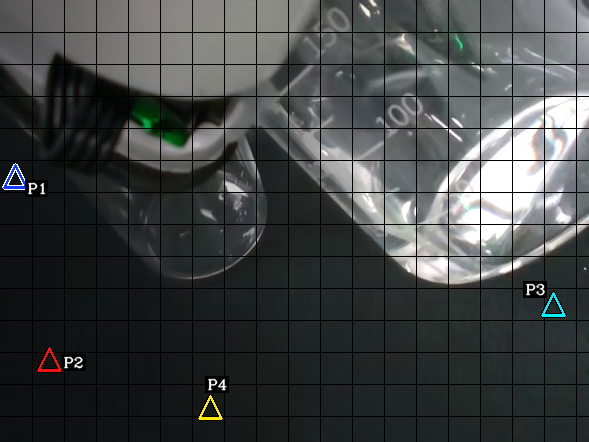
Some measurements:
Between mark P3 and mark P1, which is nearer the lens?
Mark P3.

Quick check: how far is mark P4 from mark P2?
Roughly 7.5 cm.

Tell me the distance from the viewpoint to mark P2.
I'd say 24.0 cm.

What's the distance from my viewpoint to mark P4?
About 22.0 cm from the camera.

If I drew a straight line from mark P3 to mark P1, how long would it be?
Estimated: 26.4 cm.

